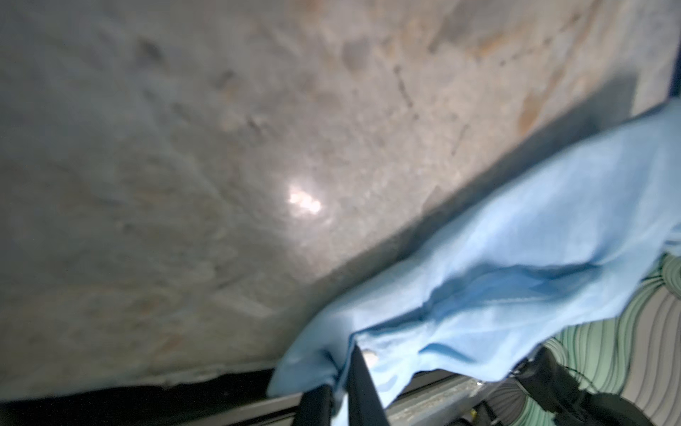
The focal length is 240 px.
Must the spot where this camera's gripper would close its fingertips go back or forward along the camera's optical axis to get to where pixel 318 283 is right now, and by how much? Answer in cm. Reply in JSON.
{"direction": "back", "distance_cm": 3.1}

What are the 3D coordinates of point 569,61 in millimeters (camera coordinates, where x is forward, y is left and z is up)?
(54, -53, 33)

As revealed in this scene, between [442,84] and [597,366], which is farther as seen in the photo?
[597,366]

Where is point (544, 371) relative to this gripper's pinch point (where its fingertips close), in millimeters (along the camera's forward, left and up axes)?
(243, -296, -154)

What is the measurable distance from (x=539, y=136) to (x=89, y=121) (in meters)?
0.090

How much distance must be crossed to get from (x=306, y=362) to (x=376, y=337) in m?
0.026

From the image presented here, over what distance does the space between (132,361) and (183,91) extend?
0.176 feet

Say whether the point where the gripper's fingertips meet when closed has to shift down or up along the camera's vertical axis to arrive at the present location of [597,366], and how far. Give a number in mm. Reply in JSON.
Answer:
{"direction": "down", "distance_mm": 248}

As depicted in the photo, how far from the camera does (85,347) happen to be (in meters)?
0.045

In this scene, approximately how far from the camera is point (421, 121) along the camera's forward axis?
0.047m

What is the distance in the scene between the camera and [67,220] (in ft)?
0.112

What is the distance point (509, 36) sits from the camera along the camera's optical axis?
45 millimetres

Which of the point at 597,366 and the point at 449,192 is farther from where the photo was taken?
the point at 597,366

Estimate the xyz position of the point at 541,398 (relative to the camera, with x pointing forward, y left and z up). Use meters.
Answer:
(0.335, -0.289, -0.239)

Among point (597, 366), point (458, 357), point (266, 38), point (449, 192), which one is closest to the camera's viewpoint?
point (266, 38)

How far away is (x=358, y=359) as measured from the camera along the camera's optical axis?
0.082 m

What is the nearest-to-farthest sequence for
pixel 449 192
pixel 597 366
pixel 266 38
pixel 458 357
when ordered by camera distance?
pixel 266 38
pixel 449 192
pixel 458 357
pixel 597 366

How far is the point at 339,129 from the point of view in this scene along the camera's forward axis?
4.2 centimetres

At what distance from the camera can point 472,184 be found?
0.062 m

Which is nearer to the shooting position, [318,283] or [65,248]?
[65,248]

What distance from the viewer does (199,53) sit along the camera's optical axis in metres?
0.031

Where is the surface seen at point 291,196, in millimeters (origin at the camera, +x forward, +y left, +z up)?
(45, 8, 4)

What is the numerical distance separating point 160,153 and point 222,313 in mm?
35

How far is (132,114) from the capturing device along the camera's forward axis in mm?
32

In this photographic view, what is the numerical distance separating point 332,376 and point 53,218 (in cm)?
7.8

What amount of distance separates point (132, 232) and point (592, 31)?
0.099m

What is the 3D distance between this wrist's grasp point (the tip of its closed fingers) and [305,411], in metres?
0.033
